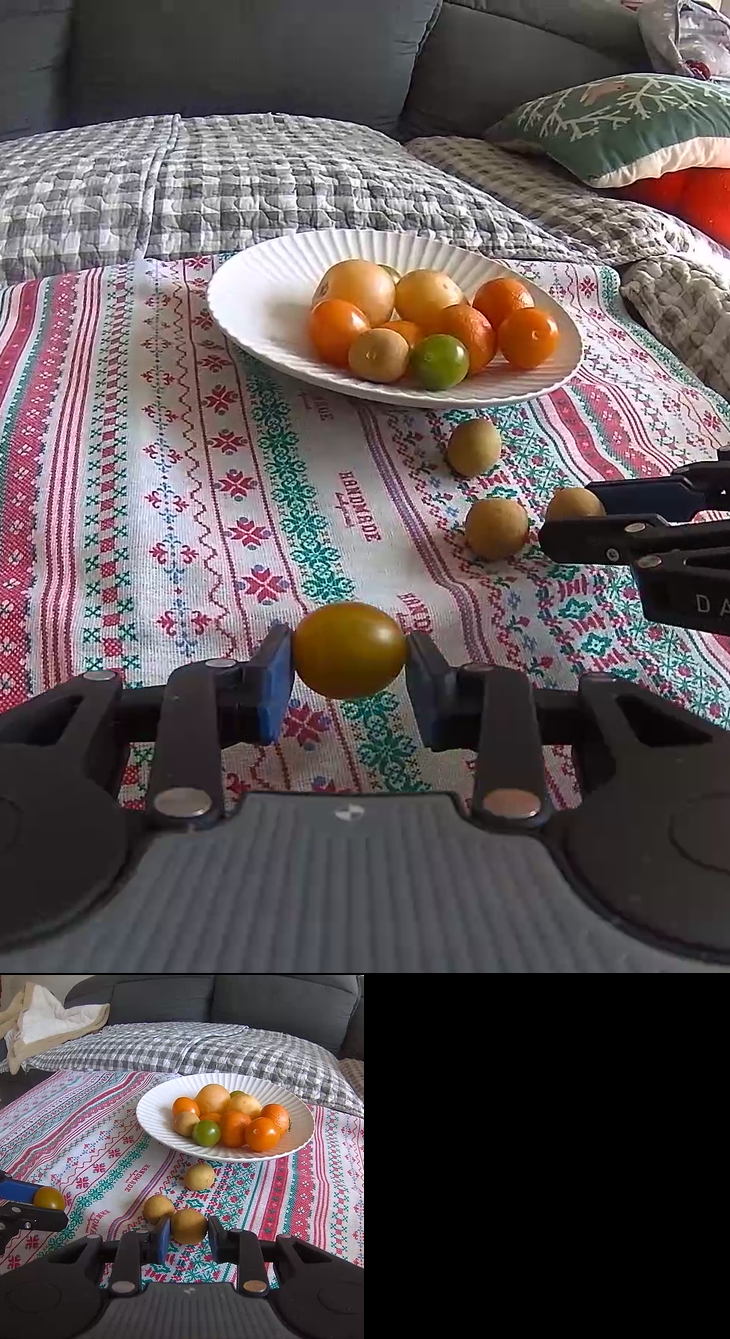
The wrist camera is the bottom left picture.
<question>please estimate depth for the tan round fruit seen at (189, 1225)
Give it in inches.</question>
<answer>5.2</answer>
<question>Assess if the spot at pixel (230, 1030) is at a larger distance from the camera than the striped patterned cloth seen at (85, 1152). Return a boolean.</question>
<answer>true</answer>
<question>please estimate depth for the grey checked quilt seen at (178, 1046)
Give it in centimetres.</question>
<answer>42.7</answer>
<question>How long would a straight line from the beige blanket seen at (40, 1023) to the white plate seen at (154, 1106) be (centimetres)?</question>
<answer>117.8</answer>
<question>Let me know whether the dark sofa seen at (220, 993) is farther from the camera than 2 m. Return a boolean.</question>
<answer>false</answer>
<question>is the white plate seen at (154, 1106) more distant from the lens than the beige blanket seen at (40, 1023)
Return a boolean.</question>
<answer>false</answer>
